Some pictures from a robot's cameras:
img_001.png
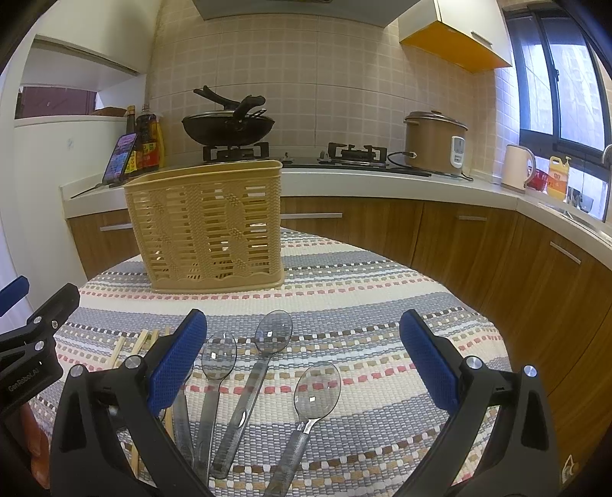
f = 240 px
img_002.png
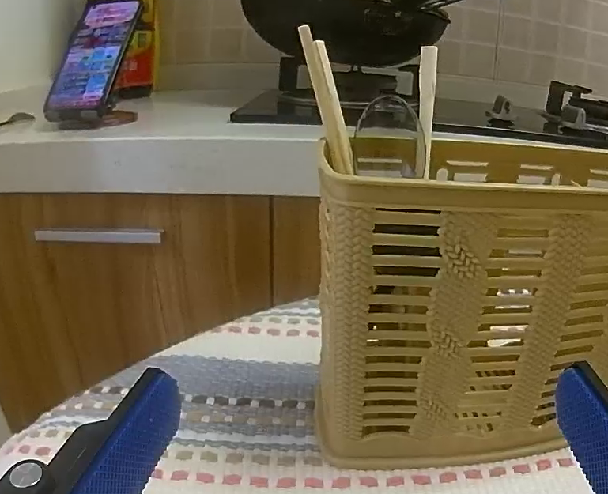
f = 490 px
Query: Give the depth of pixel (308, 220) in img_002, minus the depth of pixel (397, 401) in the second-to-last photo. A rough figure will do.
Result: 0.30 metres
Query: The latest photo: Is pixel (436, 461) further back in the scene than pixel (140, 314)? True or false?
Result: false
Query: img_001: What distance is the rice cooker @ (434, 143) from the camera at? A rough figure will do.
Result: 0.71 metres
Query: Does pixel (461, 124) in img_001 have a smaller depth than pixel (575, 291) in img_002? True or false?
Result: false
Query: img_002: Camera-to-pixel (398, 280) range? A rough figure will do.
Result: 0.18 metres
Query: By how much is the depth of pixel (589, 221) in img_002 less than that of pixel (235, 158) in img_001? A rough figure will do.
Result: 0.50 metres
